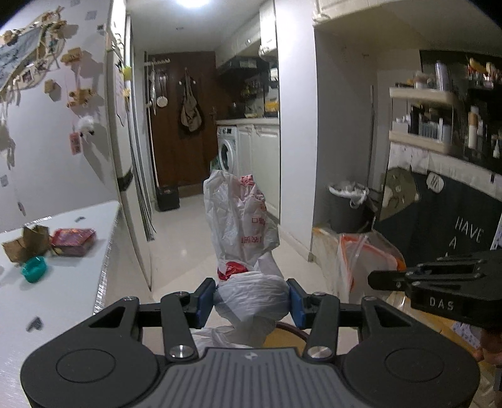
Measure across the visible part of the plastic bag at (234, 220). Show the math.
Physical size ≈ 4.2 cm
Edge pixels: (210, 226), (267, 213)
Size in the image = √((267 − 210)² + (226 − 213)²) = 58 px
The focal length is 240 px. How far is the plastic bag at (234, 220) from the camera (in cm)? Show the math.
Depth = focal length × physical size / size in the image = 240 × 4.2 / 58 = 17.4 cm
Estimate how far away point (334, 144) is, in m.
1.233
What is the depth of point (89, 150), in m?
0.835
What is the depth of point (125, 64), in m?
1.012
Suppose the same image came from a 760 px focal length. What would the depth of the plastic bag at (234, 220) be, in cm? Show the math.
Depth = focal length × physical size / size in the image = 760 × 4.2 / 58 = 55.0 cm
